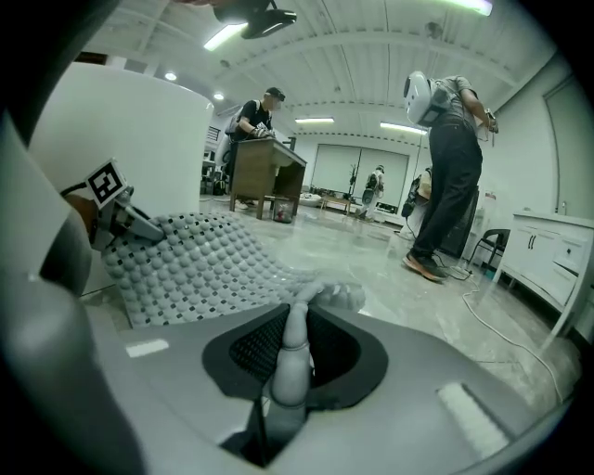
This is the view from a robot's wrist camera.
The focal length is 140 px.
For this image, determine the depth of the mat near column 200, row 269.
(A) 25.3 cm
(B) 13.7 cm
(A)
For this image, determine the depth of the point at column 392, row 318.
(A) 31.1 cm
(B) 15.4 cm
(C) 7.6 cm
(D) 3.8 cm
(A)
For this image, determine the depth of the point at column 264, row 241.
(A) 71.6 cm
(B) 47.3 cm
(A)
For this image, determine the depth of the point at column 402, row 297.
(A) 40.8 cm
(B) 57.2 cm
(A)
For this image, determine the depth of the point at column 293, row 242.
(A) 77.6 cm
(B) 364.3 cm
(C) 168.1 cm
(A)
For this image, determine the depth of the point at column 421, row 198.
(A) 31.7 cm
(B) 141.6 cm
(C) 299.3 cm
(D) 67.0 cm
(B)
